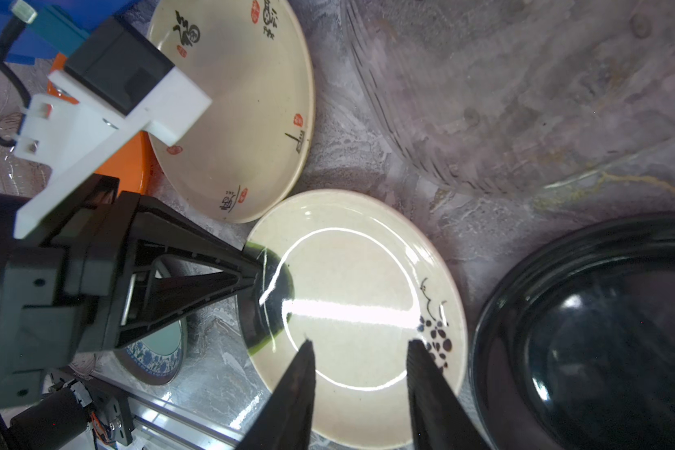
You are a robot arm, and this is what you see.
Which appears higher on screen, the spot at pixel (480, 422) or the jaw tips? the jaw tips
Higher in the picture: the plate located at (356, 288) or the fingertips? the plate located at (356, 288)
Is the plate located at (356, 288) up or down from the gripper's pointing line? down
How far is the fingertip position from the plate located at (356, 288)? 0.082 metres
